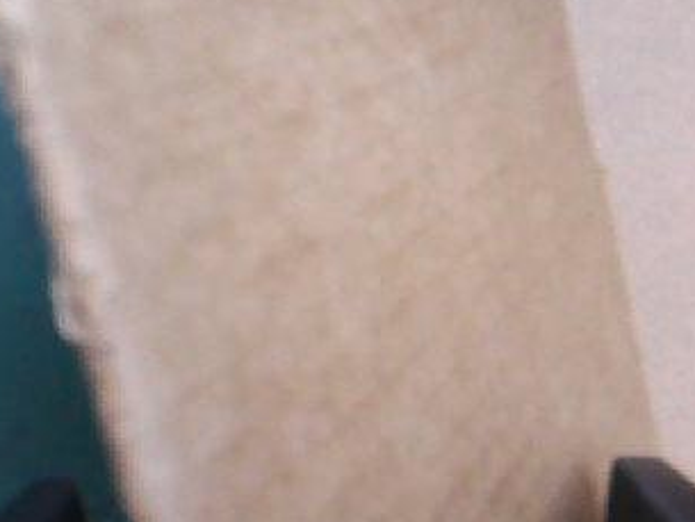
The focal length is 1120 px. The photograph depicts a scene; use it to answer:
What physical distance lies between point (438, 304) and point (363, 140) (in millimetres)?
18

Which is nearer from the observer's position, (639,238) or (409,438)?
(409,438)

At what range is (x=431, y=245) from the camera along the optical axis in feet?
0.340

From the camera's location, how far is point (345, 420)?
8.7 cm

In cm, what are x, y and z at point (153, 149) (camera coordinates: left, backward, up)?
(1.2, -7.2, 0.7)

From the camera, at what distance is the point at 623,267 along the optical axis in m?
0.150

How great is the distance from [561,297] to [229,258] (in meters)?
0.062

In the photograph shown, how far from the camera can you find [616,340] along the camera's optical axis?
0.473 feet

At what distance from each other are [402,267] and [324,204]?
1.3 cm

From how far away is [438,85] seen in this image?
109 mm

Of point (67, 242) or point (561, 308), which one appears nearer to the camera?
point (67, 242)

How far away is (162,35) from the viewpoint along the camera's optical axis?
7.4 centimetres

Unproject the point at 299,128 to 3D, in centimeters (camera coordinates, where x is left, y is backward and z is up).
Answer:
(0.4, -8.7, 1.0)

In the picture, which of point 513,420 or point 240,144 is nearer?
point 240,144

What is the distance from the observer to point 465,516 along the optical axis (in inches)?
4.03

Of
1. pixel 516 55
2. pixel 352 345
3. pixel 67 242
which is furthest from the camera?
pixel 516 55

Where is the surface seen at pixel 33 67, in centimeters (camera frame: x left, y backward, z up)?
(1.8, -6.4, 1.1)

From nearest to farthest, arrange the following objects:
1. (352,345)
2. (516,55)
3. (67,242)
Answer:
(67,242), (352,345), (516,55)

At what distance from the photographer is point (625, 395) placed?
0.476ft

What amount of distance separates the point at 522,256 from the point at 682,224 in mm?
37

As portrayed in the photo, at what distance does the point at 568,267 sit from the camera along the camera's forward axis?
133mm
